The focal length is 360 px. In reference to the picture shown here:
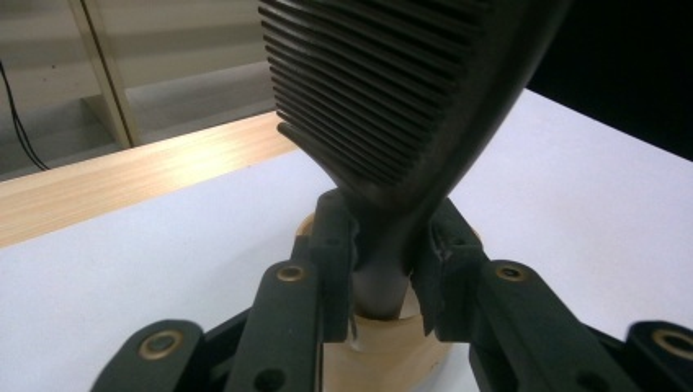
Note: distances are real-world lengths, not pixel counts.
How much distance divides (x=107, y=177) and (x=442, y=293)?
0.305m

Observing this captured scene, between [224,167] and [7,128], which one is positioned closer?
[224,167]

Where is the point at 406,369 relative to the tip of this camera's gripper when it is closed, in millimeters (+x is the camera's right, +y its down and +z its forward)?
(12, 55, 13)

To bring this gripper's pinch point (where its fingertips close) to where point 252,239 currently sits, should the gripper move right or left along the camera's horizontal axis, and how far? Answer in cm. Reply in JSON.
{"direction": "left", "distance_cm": 7.1}

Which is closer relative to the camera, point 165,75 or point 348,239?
point 348,239

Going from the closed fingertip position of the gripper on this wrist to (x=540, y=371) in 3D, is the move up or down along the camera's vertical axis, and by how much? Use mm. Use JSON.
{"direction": "down", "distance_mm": 17}

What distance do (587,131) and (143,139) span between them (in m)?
1.462

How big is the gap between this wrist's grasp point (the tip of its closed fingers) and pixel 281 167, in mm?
192

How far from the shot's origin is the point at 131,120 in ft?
4.200

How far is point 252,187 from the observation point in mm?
270

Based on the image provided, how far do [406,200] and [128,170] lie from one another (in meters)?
0.297

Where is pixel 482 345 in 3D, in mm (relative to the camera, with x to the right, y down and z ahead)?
(28, 31, 72)

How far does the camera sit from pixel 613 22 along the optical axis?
711 mm

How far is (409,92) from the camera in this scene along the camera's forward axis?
0.209 feet

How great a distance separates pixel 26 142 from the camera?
1059mm

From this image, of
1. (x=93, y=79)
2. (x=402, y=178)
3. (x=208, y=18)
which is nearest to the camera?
(x=402, y=178)

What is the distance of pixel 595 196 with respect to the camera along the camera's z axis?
31.3 cm

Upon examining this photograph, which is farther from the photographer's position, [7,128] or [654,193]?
[7,128]

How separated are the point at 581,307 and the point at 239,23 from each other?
1.428 metres

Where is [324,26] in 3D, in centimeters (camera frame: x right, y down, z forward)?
(-0.4, -3.3, 6.9)

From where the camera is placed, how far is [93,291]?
0.628 feet

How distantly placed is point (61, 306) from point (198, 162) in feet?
0.526

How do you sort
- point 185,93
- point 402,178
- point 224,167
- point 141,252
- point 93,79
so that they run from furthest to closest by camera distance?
point 185,93, point 93,79, point 224,167, point 141,252, point 402,178

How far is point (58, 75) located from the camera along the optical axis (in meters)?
1.044

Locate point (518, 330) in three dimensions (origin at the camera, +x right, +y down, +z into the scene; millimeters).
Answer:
(28, 22, 56)

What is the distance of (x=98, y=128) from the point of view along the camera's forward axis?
139.3cm
